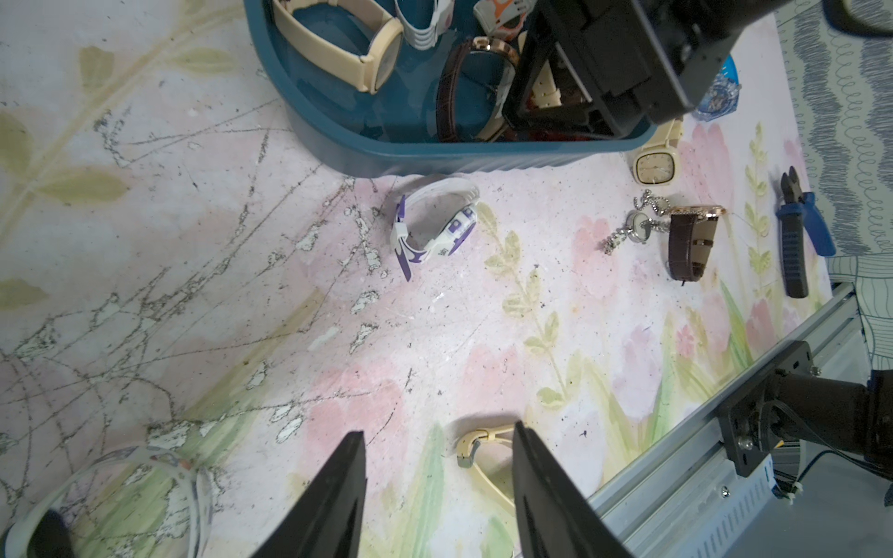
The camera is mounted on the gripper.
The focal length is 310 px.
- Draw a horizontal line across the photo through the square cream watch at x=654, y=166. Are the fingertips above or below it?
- below
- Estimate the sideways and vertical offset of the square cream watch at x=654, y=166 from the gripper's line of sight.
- 19.0 centimeters to the right; 4.1 centimeters up
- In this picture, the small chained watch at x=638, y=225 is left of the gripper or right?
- right
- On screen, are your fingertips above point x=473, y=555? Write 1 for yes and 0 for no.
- 1
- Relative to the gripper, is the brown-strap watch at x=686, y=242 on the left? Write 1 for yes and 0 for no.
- 0
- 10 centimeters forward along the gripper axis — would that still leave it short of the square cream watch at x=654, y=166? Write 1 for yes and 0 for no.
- 1
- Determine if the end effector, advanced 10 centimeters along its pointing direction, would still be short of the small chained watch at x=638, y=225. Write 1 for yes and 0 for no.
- 1
